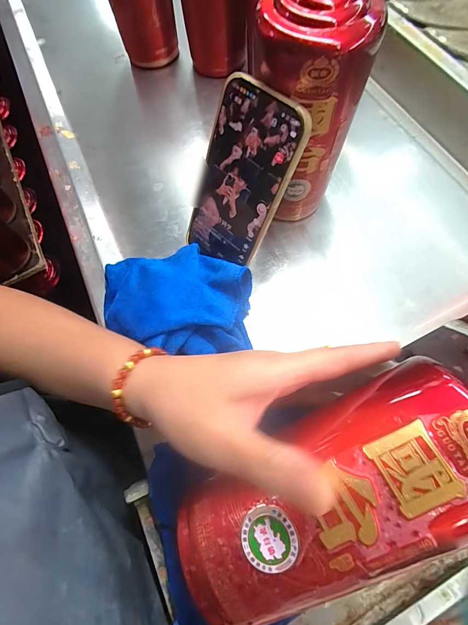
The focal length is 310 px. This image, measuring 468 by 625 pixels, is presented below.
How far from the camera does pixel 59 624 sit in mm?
153

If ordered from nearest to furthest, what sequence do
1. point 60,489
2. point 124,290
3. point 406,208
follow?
point 60,489, point 124,290, point 406,208

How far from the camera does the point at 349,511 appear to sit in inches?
5.41

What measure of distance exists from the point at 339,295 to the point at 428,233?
0.125m

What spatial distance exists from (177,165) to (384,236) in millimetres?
249

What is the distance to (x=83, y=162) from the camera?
38.3 cm

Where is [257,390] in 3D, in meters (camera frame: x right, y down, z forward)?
(0.013, 0.042, 0.169)

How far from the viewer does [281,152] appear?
219 mm

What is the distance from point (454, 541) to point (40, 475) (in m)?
0.216

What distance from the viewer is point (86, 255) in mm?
333

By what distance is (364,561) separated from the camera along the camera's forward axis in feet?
0.445

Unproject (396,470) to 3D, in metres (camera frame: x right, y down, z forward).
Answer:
(0.071, 0.069, 0.136)

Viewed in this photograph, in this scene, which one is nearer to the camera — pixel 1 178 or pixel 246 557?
pixel 246 557

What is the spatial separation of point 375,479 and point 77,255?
33.1cm

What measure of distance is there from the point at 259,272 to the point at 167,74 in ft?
1.155

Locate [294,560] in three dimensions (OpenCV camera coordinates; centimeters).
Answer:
(2.8, 11.3, 14.1)

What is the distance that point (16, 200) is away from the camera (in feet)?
1.868

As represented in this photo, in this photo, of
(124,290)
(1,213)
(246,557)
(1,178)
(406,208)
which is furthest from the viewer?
(1,178)

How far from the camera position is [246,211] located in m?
0.262

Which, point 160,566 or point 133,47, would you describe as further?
point 133,47

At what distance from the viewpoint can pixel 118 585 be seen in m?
0.186

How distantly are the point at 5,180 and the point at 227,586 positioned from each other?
2.292 feet

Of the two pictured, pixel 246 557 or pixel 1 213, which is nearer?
pixel 246 557
